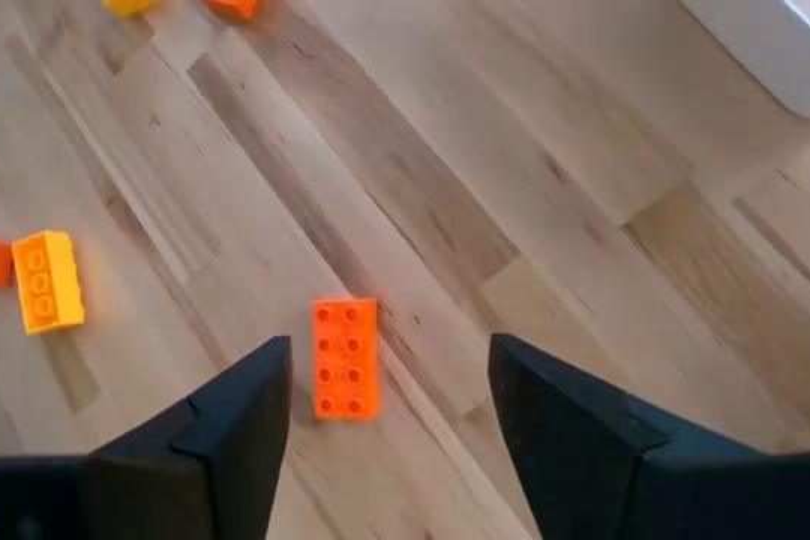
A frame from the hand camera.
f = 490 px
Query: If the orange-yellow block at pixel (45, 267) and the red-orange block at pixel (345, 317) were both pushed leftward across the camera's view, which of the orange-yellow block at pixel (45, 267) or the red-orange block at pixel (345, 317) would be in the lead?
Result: the orange-yellow block
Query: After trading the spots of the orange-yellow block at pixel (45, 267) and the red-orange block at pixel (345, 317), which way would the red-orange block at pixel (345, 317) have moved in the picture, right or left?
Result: left
